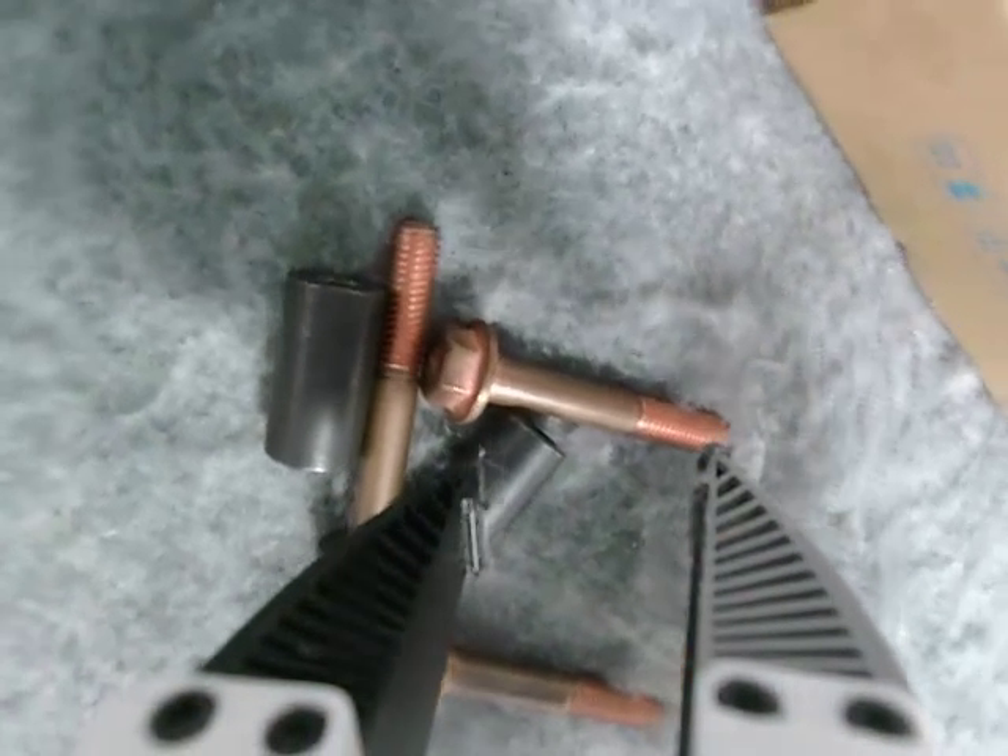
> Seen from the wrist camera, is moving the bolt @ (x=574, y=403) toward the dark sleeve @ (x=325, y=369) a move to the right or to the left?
Left.
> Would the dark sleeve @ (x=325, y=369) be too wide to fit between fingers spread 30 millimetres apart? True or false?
False.
